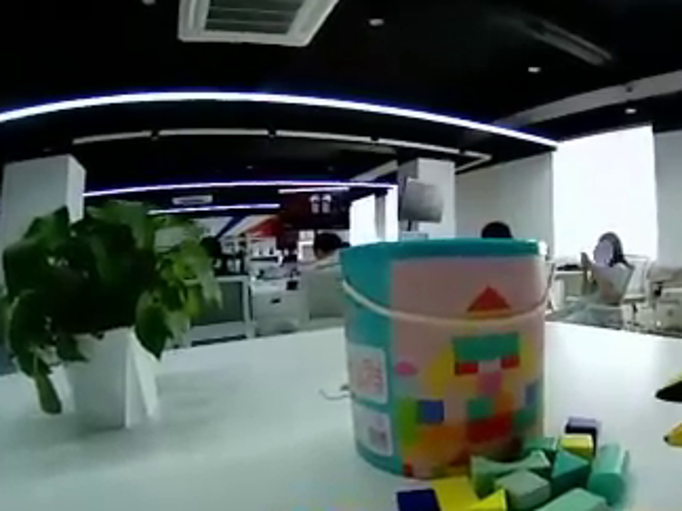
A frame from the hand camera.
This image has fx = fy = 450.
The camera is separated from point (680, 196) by 3.78m.
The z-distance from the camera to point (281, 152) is 6.48m.
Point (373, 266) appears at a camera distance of 0.36m.
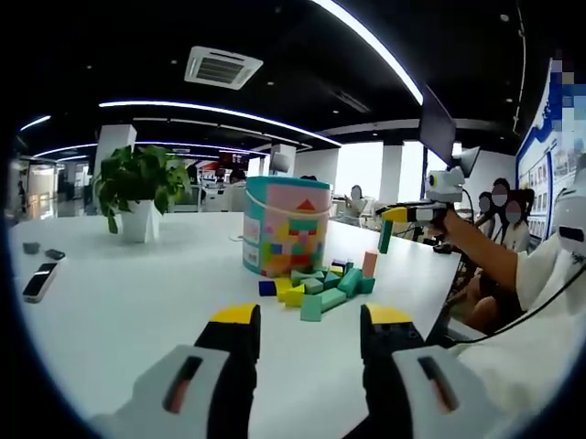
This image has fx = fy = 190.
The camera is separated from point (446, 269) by 0.48m.
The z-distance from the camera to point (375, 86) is 2.60m.
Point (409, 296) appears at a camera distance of 0.33m.
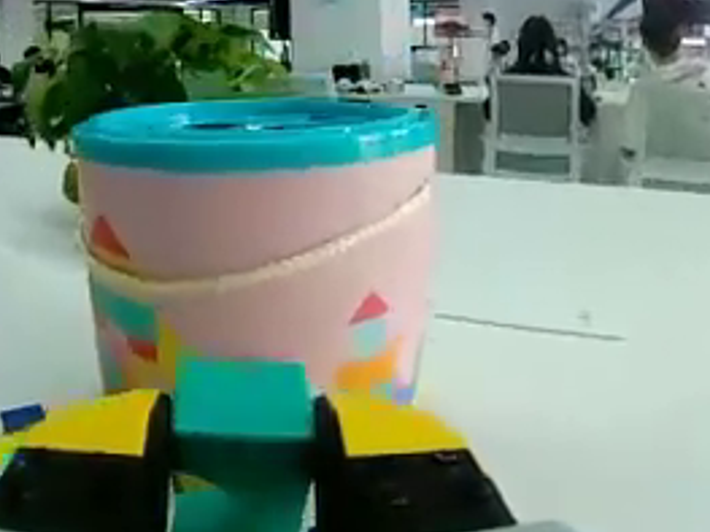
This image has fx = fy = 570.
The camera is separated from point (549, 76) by 2.49m.
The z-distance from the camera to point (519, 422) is 0.37m.
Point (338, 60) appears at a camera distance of 4.79m.
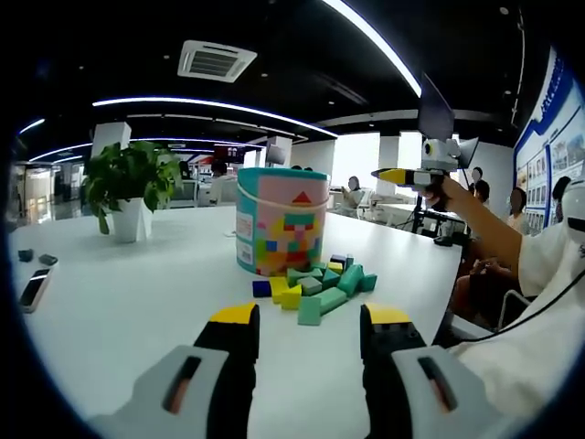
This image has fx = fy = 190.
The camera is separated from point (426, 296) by 0.30m.
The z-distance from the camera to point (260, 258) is 0.35m.
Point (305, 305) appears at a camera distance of 0.25m.
